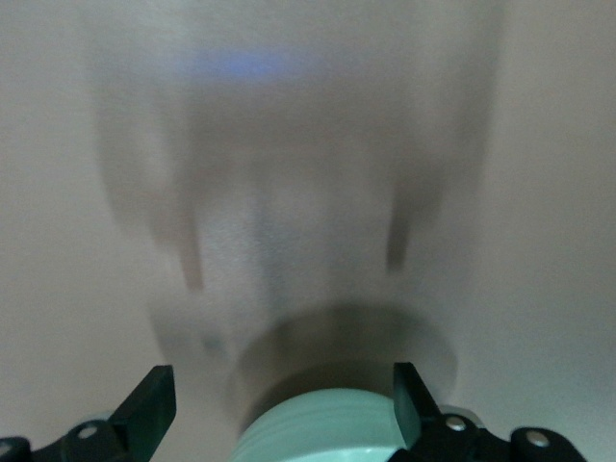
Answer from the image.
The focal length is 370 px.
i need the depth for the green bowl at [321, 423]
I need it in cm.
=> 16.8 centimetres
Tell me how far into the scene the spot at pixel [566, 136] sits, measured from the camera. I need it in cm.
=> 16.0 centimetres
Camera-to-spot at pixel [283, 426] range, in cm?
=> 17.5 centimetres
